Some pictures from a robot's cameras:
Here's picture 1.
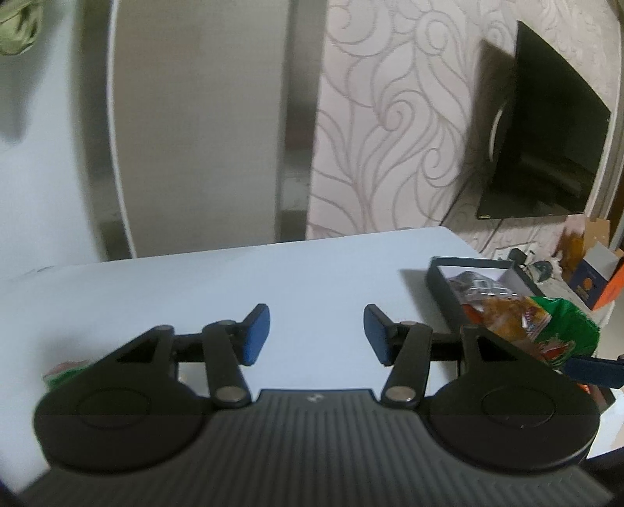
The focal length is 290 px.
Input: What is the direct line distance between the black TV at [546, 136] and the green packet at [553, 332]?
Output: 66.4 cm
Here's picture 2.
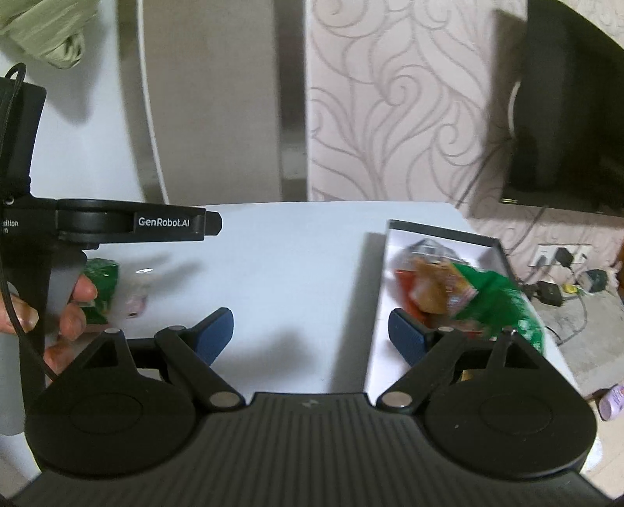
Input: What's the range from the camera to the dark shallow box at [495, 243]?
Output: 35.9 cm
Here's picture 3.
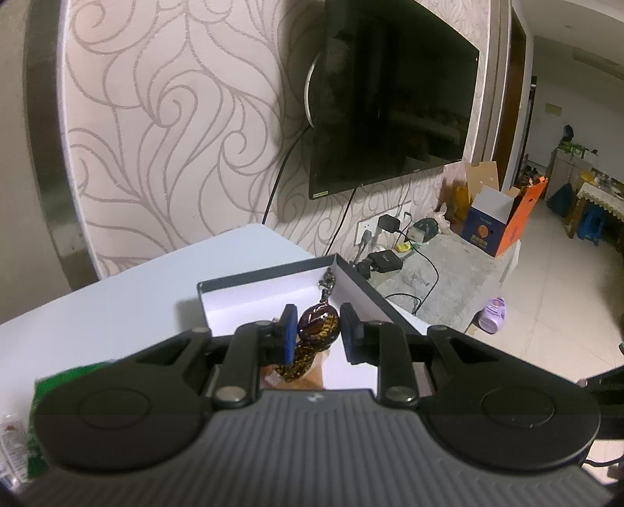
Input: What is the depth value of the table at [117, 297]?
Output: 29.5 cm
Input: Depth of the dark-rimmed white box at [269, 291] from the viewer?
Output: 32.2 cm
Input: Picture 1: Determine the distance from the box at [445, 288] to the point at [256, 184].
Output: 32.9 cm
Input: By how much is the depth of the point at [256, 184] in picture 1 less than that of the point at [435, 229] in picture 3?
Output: 77.3 cm
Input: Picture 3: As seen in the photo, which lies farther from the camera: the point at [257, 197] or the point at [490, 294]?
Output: the point at [490, 294]
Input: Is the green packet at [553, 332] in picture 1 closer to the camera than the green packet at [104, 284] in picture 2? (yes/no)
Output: yes
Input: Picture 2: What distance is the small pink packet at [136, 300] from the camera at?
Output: 30.5 cm
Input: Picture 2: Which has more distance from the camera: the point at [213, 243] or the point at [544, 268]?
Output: the point at [544, 268]
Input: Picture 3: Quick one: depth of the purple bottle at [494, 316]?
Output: 138.1 cm
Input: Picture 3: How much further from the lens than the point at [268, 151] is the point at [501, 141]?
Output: 179.5 cm
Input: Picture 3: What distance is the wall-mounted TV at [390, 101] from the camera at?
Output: 65.0 cm
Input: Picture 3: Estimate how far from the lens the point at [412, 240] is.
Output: 119.7 cm
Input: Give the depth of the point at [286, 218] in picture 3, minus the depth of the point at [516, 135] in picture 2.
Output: 22.3 cm
